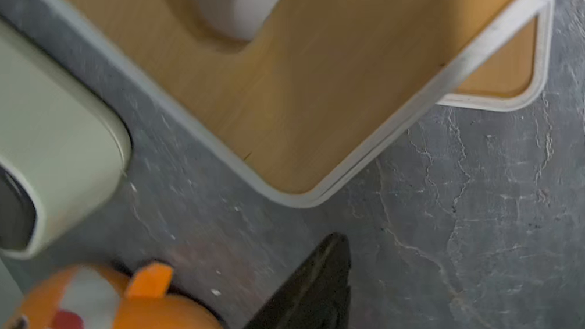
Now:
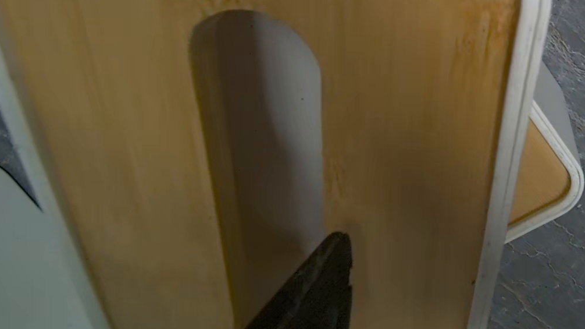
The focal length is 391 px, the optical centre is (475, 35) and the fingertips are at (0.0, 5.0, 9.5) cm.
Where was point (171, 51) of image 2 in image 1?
out of view
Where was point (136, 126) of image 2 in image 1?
out of view
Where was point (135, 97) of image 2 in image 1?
out of view
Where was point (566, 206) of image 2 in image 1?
[514, 107]
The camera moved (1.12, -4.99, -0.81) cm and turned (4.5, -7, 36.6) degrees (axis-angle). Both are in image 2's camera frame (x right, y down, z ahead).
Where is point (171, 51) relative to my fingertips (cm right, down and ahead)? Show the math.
In image 1: out of view, so can't triangulate
Depth ~ 9.0 cm
Right of the camera = (x - centre x) * depth / focal length = (171 - 475) * 9.0 / 391 = -7.0 cm
Down from the camera = (y - centre y) * depth / focal length = (51 - 35) * 9.0 / 391 = 0.4 cm
From the fingertips = (right, down, depth) - fingertips = (-7.0, 0.4, 9.0) - (0.0, 5.0, 9.5) = (-7.0, -4.6, -0.5) cm
Between the fingers? no
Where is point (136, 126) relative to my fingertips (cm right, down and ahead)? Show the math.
In image 1: out of view, so can't triangulate
Depth ~ 9.9 cm
Right of the camera = (x - centre x) * depth / focal length = (136 - 475) * 9.9 / 391 = -8.6 cm
Down from the camera = (y - centre y) * depth / focal length = (126 - 35) * 9.9 / 391 = 2.3 cm
From the fingertips = (right, down, depth) - fingertips = (-8.6, 2.3, 9.9) - (0.0, 5.0, 9.5) = (-8.6, -2.7, 0.4) cm
Between the fingers? no
